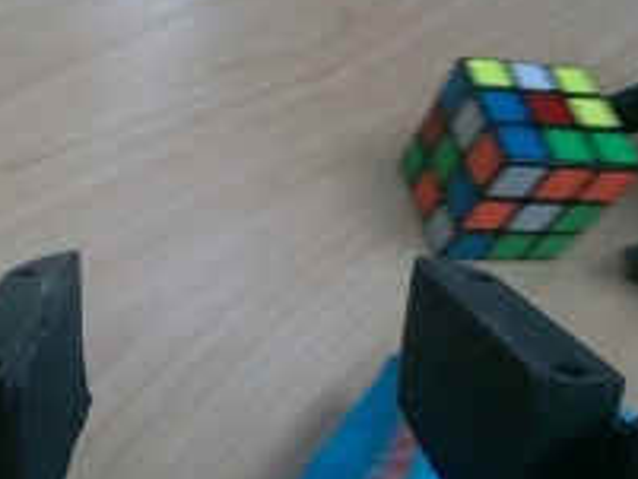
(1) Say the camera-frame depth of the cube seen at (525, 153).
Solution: 257 mm
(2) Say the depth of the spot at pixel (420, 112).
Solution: 350 mm
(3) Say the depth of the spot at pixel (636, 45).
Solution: 447 mm
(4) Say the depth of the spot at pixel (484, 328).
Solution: 85 mm
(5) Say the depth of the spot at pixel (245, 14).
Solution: 361 mm
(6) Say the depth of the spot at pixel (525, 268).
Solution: 304 mm
